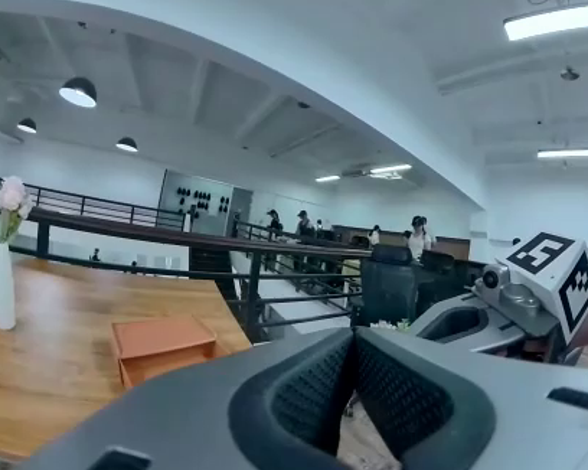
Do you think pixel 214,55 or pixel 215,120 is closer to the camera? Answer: pixel 214,55
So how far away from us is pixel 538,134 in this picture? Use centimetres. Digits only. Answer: 240
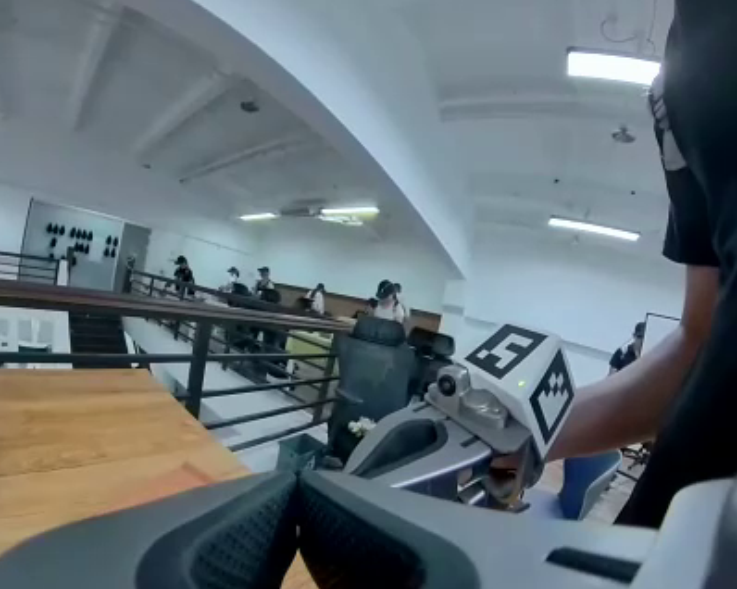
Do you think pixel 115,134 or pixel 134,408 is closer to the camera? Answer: pixel 134,408
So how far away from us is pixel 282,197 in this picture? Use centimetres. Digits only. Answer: 643
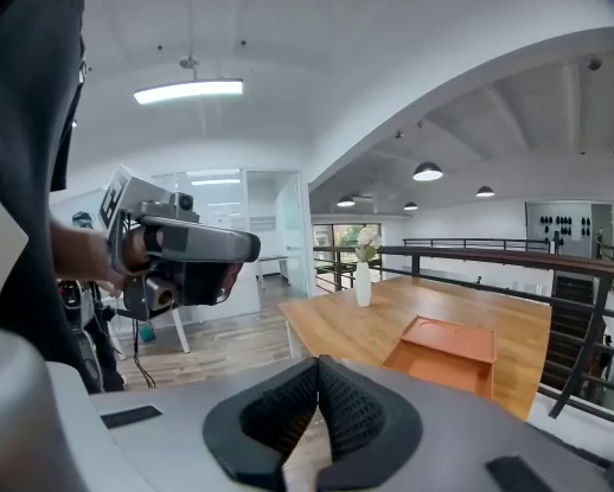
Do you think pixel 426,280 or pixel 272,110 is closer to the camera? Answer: pixel 426,280
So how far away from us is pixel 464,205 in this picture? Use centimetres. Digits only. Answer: 553
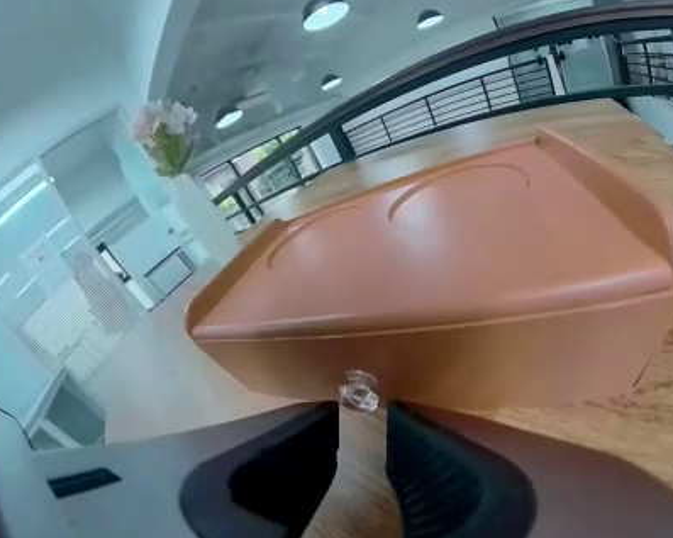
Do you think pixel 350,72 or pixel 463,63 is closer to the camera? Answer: pixel 463,63
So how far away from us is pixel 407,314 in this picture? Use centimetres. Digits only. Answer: 9
